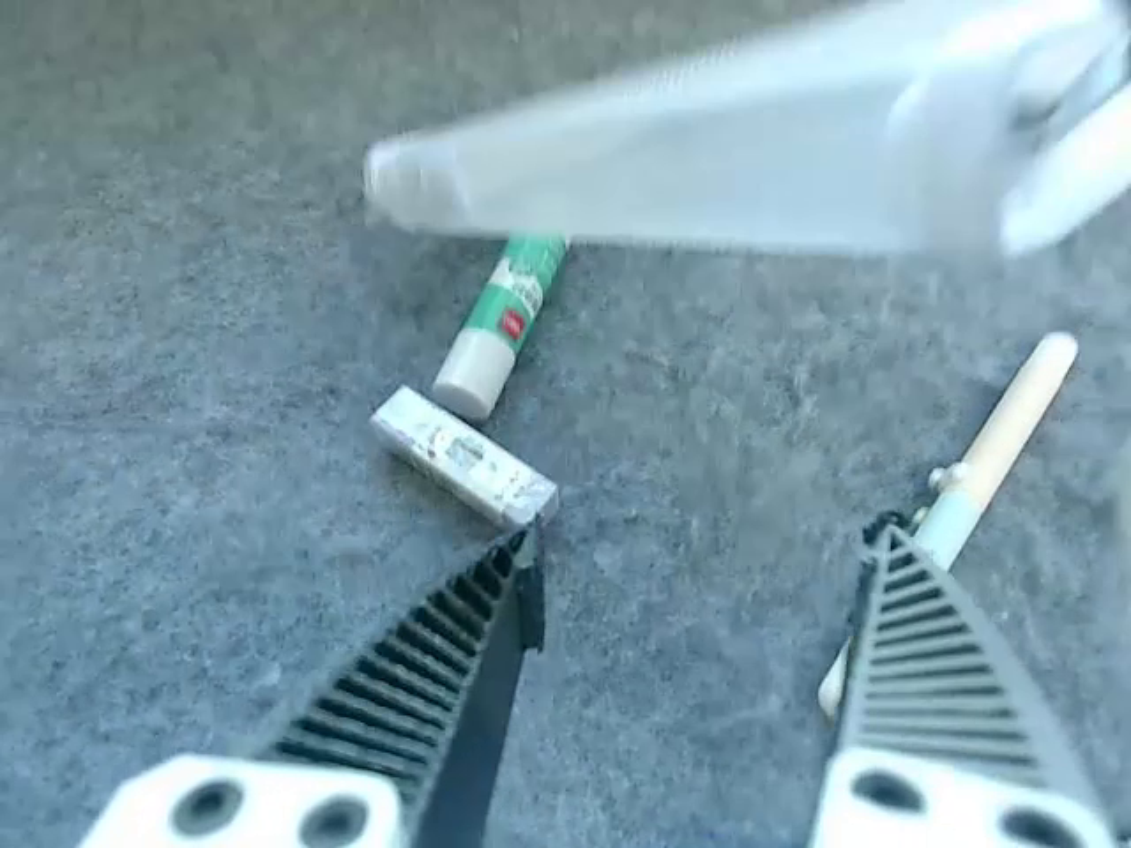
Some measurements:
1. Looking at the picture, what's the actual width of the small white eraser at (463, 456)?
About 0.019 m across.
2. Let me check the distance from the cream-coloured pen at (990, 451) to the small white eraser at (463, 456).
About 0.157 m.
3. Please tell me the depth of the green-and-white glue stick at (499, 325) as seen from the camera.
Roughly 0.258 m from the viewpoint.
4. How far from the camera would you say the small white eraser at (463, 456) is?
I'd say 0.240 m.
